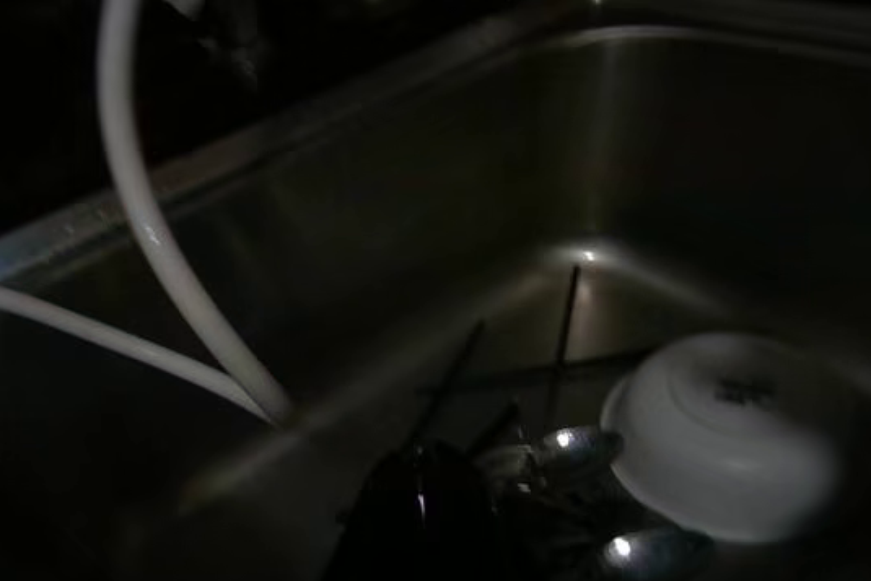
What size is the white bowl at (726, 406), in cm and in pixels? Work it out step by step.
Actual size: about 13.4 cm
Edges: (707, 533), (738, 335)
Size in the image = sqrt((738 - 707)^2 + (533 - 335)^2) = 200 px
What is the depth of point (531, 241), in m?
0.55
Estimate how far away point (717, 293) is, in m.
0.50
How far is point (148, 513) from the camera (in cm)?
42.1
